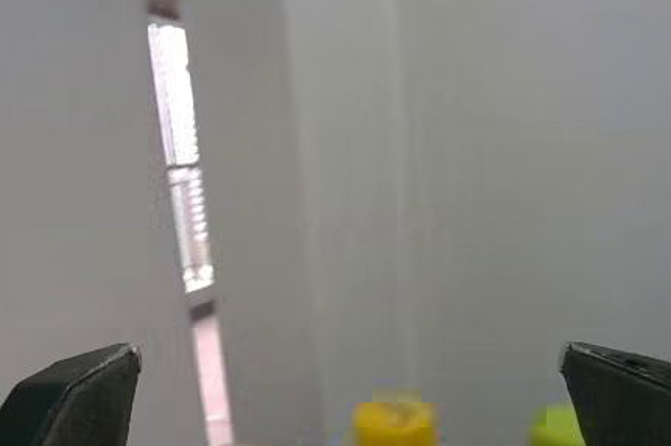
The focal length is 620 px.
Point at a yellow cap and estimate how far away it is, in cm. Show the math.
Location: (396, 426)
Endpoints: (356, 438), (435, 434)
Size in the image = √((435 - 356)² + (438 - 434)²) = 79 px
Actual size ≈ 2.7 cm
Distance = focal length × actual size / size in the image = 620 × 2.7 / 79 = 21.2 cm
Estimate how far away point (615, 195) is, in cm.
84.1
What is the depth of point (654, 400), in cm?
7.6
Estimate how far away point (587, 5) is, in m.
0.812
